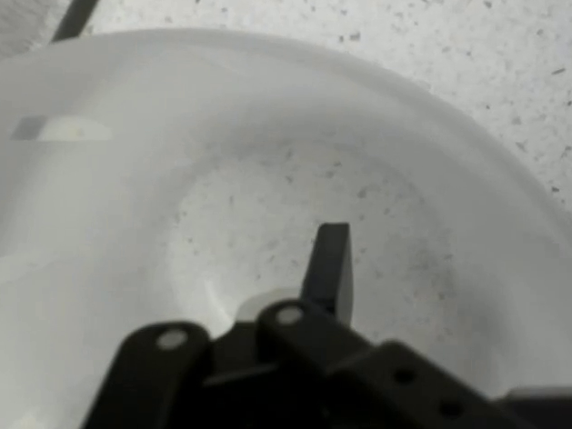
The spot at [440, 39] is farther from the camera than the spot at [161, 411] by 4.0 inches.
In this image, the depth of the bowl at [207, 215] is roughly 9.6 inches.
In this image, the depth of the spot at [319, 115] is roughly 8.6 inches.
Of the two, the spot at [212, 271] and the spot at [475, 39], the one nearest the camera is the spot at [475, 39].
